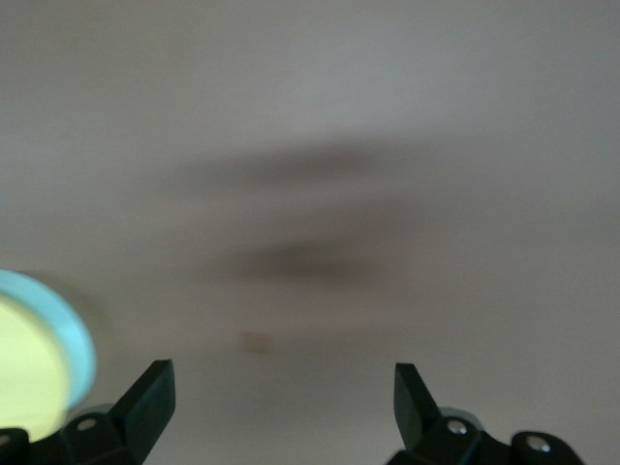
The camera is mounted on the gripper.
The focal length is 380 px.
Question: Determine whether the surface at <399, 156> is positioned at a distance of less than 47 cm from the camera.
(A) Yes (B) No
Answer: A

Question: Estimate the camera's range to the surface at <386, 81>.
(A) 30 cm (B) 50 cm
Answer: A

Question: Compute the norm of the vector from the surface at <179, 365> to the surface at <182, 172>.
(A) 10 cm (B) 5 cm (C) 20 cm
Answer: C

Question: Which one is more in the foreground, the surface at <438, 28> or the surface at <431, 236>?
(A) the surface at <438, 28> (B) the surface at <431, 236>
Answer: A

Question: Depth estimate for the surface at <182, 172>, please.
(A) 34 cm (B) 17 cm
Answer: A

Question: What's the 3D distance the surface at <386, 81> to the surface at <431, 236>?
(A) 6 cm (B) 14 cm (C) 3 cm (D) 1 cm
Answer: B

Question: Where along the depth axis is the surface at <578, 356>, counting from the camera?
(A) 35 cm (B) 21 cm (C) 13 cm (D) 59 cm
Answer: A

